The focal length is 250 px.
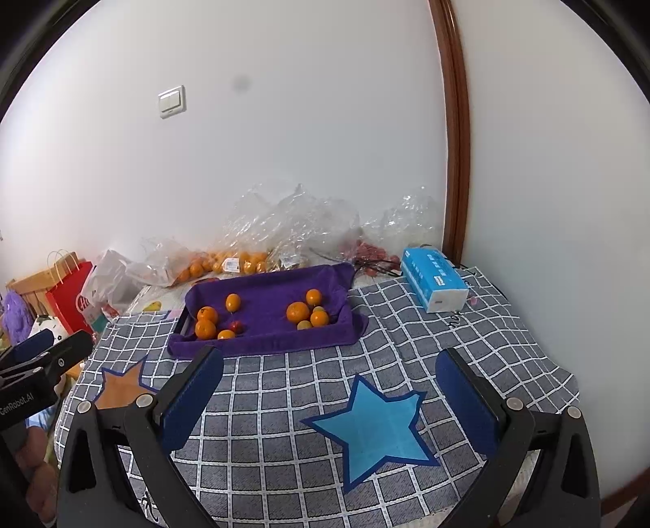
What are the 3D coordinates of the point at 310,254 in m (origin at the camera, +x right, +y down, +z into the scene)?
(-0.046, -0.055, 0.597)

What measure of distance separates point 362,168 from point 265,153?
0.27m

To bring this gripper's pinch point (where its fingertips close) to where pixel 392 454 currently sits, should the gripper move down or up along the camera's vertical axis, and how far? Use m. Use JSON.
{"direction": "down", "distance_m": 0.175}

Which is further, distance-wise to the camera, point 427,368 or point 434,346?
point 434,346

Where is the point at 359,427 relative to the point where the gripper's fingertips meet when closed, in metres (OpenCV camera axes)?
(0.036, 0.152, 0.144)

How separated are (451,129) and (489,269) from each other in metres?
0.41

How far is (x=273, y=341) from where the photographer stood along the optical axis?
391 millimetres

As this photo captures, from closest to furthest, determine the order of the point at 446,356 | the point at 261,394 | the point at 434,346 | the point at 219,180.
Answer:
the point at 446,356 → the point at 261,394 → the point at 434,346 → the point at 219,180

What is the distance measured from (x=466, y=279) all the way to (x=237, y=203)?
1.946 ft

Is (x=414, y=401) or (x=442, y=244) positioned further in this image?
(x=442, y=244)

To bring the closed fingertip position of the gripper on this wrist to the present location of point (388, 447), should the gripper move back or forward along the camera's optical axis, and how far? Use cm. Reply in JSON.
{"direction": "forward", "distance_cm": 11.6}

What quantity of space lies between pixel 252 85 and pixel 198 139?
21.0 centimetres

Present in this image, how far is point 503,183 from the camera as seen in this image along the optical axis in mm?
460

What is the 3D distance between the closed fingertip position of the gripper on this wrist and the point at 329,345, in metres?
0.28

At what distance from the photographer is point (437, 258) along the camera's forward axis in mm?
499

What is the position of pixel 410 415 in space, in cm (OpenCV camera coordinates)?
(10.5, 18.0, 27.8)

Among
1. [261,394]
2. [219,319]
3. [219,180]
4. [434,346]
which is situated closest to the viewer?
[261,394]

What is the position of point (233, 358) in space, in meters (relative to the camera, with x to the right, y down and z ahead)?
(-0.165, 0.139, 0.389)

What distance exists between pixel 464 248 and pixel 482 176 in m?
0.24

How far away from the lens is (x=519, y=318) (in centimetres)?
43.0

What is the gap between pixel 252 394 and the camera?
12.83 inches

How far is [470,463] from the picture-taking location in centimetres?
20.3

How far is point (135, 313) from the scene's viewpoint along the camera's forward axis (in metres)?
0.49

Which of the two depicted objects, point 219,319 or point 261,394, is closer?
point 261,394

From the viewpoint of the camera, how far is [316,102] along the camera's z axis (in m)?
0.54

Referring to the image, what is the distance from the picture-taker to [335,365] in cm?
36.8

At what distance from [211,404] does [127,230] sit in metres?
0.71
